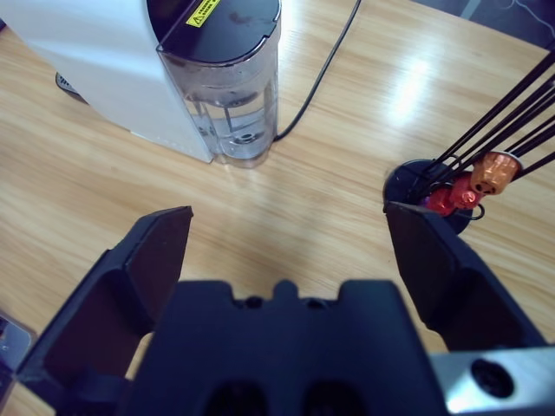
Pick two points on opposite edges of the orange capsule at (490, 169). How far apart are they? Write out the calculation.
True span ~ 2.7 cm
Opposite edges: (480, 161), (508, 184)
Apparent span = sqrt((508 - 480)**2 + (184 - 161)**2) = 36 px
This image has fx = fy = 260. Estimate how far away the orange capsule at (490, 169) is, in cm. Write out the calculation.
Distance from the camera = focal length * true span / apparent span = 260 * 2.7 / 36 = 19.5 cm
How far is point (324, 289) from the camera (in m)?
0.303
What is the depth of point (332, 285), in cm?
30.4
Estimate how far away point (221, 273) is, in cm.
30.7
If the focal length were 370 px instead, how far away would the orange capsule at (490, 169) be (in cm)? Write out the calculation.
Distance from the camera = focal length * true span / apparent span = 370 * 2.7 / 36 = 27.8 cm
